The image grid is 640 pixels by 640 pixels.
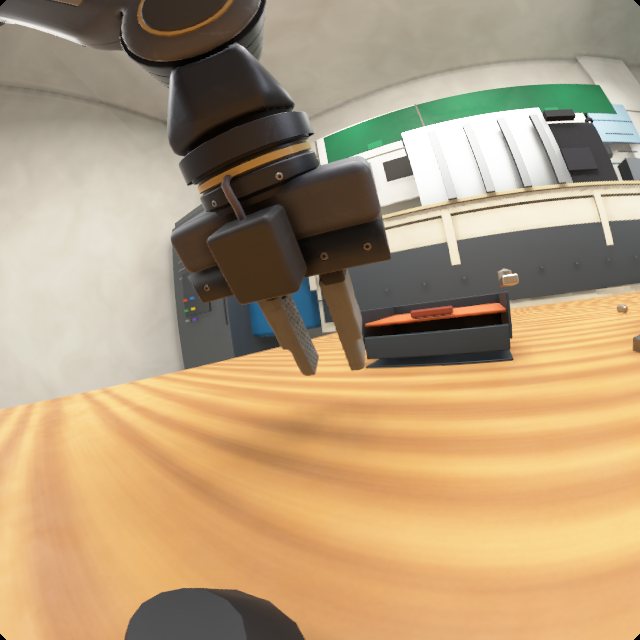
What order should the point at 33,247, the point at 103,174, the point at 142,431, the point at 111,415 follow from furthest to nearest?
the point at 103,174
the point at 33,247
the point at 111,415
the point at 142,431

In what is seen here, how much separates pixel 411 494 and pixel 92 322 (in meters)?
1.98

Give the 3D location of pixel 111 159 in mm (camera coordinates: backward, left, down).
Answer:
(-1393, 1624, -1250)

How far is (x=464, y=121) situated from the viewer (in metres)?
1.14

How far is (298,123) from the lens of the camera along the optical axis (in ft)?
0.31

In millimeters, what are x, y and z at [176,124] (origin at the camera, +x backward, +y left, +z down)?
(-82, 61, -83)

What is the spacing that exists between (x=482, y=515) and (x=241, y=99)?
0.17 meters

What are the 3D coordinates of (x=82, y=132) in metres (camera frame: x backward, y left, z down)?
(-1.119, 1.815, -1.433)

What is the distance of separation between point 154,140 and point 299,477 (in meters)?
2.74

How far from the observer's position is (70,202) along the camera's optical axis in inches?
45.64

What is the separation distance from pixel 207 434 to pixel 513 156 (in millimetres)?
1669

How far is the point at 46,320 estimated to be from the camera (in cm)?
104.7

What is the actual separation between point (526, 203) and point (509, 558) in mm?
1610

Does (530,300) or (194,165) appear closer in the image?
(194,165)

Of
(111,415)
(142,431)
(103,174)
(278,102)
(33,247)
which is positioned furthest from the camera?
(103,174)

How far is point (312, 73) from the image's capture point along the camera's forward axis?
1.59 metres

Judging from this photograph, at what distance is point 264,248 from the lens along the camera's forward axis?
0.333 ft

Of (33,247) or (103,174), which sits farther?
(103,174)

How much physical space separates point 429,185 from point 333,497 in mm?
1611

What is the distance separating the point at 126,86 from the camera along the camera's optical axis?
3.797 feet

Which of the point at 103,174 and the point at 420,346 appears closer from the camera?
the point at 420,346

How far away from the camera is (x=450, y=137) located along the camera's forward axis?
1207 millimetres

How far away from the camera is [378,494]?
0.09 m
